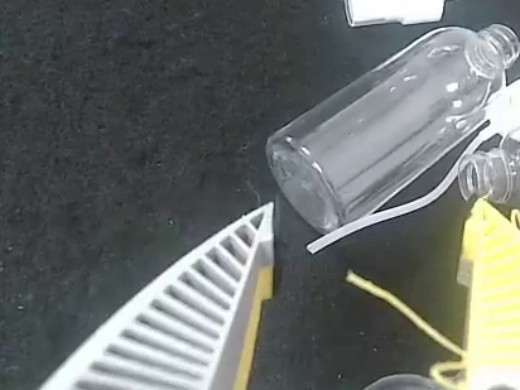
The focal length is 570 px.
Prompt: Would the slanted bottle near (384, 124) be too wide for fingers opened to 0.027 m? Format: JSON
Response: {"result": true}

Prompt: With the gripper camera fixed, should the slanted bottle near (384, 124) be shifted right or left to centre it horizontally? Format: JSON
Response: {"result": "left"}

